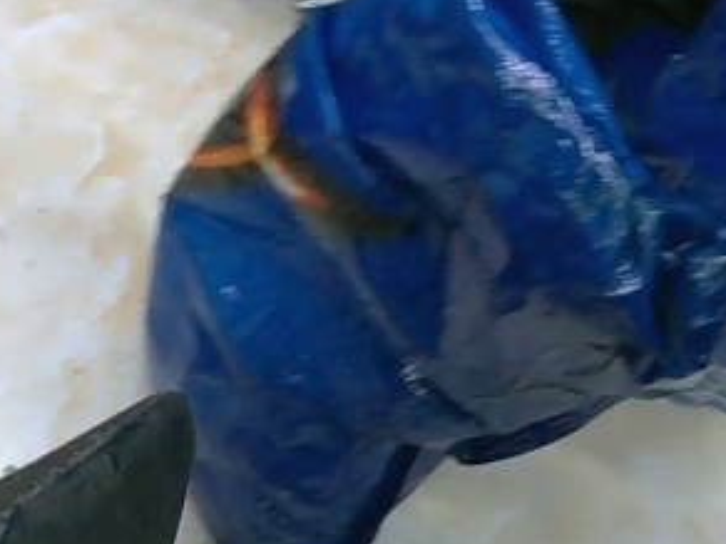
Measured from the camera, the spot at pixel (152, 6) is 12.9 in away.
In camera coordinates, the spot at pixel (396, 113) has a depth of 4.9 in.
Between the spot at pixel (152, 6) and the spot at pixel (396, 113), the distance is 8.9 in.
